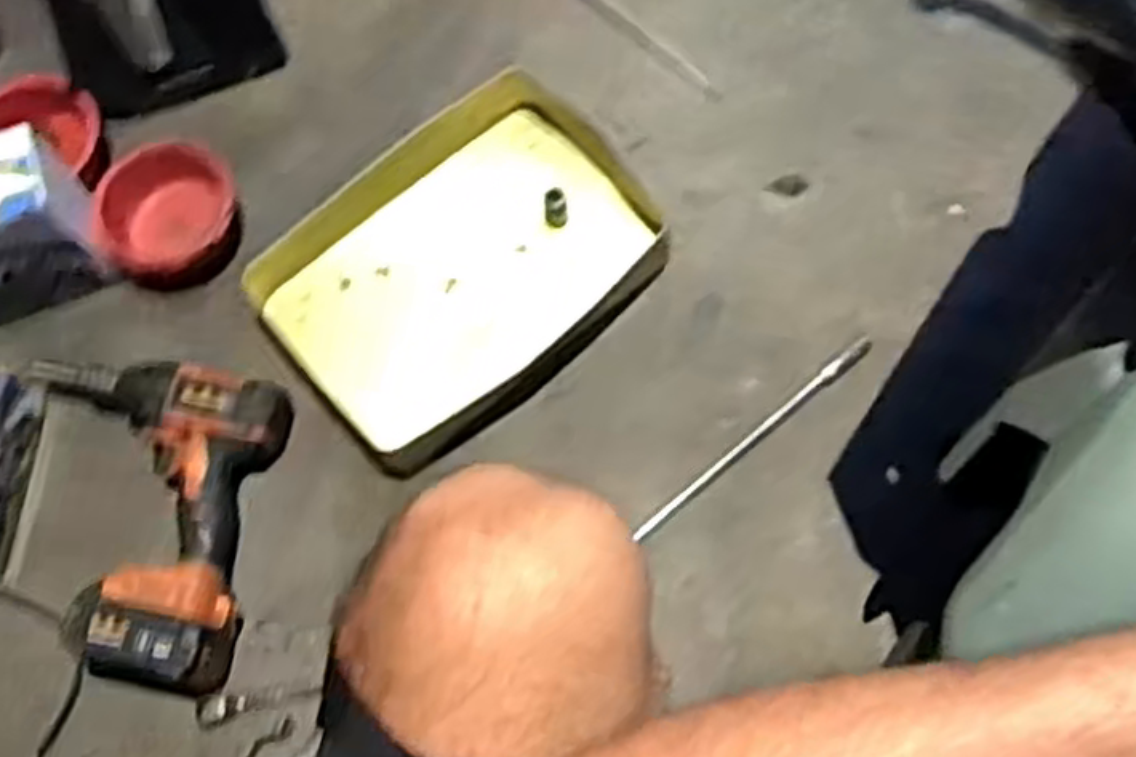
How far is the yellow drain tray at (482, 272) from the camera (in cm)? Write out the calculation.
Edges: (316, 393), (614, 149)
Real span ≈ 31.9 cm
Apparent span = √((614 − 316)² + (393 − 149)²) = 385 px
Focal length ≈ 1120 px
Distance = focal length × real span ÷ apparent span = 1120 × 31.9 ÷ 385 = 92.8 cm
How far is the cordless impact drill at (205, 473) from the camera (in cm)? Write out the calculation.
Edges: (159, 362), (161, 692)
Real span ≈ 25.4 cm
Apparent span = √((161 − 159)² + (692 − 362)²) = 330 px
Distance = focal length × real span ÷ apparent span = 1120 × 25.4 ÷ 330 = 86.2 cm
